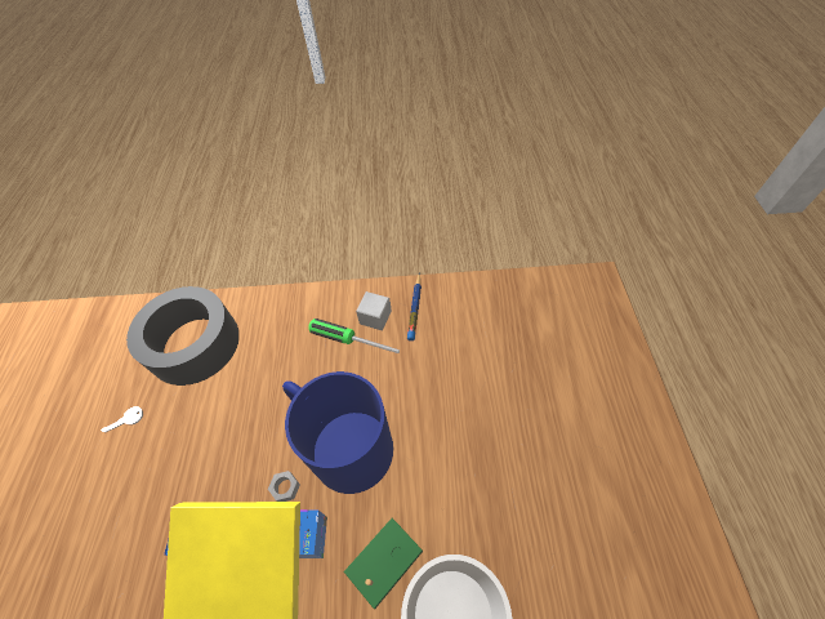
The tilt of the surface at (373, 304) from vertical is 90°.
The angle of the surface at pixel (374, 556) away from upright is 90°.
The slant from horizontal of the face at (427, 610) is 0°.
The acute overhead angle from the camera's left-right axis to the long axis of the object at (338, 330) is 20°.
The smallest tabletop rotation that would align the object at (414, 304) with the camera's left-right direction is 84°.
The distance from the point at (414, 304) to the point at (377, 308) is 5.4 centimeters.
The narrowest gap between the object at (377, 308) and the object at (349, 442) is 10.8 centimeters.
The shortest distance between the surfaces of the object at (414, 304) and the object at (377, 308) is 2.5 centimeters.
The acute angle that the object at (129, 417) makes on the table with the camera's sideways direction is 21°.
